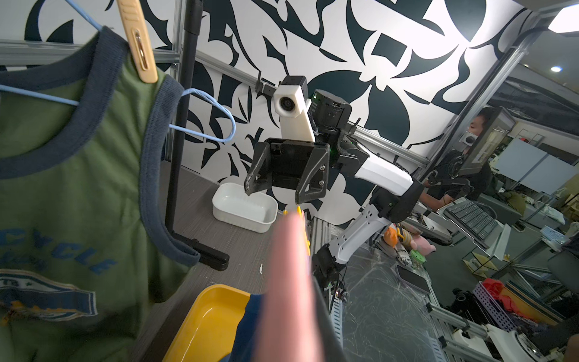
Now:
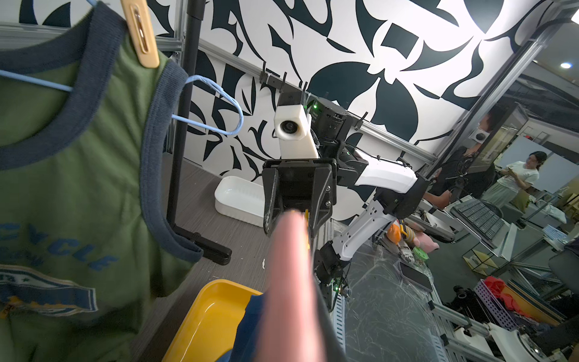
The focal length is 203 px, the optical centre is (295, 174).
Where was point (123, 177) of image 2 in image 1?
[124, 183]
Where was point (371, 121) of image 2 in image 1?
[364, 127]
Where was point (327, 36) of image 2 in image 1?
[319, 46]
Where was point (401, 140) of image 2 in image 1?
[394, 145]
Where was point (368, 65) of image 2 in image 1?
[360, 73]
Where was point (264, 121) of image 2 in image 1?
[261, 128]
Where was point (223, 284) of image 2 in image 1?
[221, 289]
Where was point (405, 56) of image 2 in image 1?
[395, 64]
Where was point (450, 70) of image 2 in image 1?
[438, 76]
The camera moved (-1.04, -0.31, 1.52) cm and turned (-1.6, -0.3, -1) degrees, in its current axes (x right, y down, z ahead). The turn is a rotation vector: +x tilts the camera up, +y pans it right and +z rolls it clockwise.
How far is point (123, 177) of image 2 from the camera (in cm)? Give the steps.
Same point in image 1: (124, 183)
Lens distortion: small
Without the rotation = (124, 183) rotated by (1.6, 0.3, 1) degrees = (126, 174)
Shift in x = 126 - 123 = 3 px, too small to triangulate
Estimated depth ≈ 19.9 cm
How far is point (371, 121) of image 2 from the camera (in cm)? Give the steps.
Same point in image 1: (364, 127)
Lens distortion: small
Without the rotation = (364, 127) rotated by (1.6, 0.3, 1) degrees = (367, 122)
Shift in x = 367 - 371 = -4 px, too small to triangulate
Estimated depth ≈ 74.0 cm
